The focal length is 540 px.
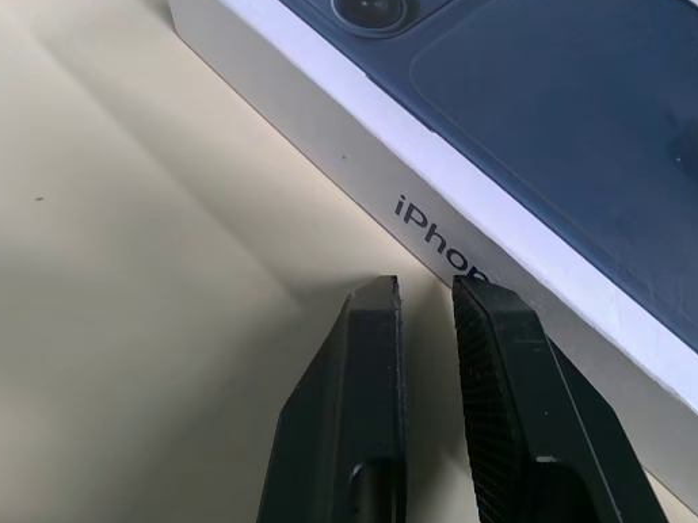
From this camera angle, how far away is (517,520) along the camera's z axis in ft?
0.20

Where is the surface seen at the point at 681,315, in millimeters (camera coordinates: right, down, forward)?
(54, 9, 85)

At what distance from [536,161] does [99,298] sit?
8.2cm

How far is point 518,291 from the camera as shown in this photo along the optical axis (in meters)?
0.09

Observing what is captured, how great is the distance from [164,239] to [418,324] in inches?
2.02

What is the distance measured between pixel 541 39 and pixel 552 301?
0.188ft

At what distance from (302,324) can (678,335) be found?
64 millimetres

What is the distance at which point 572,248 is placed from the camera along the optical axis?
0.285ft

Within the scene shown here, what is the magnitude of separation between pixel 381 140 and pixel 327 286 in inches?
1.19

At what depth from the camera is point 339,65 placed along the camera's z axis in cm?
9.7

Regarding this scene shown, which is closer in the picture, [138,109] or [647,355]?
[647,355]

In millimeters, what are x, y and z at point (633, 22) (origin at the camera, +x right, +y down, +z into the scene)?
(62, -52, 111)

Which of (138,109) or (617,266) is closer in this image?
(617,266)

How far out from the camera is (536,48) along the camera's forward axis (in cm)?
10.6

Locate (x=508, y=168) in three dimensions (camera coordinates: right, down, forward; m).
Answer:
(0.028, -0.016, 0.093)

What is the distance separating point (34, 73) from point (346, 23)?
0.07m

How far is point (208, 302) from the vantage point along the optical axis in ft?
0.33

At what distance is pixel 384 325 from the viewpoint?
0.237 ft

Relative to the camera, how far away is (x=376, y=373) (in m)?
0.07

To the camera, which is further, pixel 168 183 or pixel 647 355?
pixel 168 183

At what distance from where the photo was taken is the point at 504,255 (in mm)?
87
